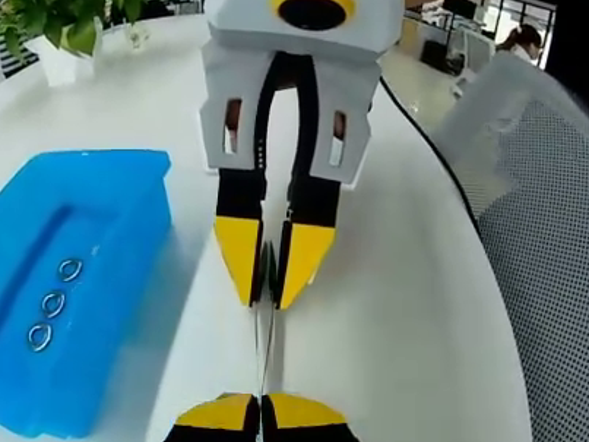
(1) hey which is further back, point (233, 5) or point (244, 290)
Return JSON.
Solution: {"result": "point (244, 290)"}
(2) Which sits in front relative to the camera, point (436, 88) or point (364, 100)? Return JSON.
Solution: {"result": "point (364, 100)"}
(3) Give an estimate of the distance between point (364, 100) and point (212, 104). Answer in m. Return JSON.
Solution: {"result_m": 0.072}
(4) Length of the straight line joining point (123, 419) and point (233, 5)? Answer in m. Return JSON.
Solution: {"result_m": 0.181}
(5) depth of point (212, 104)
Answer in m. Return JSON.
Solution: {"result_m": 0.132}
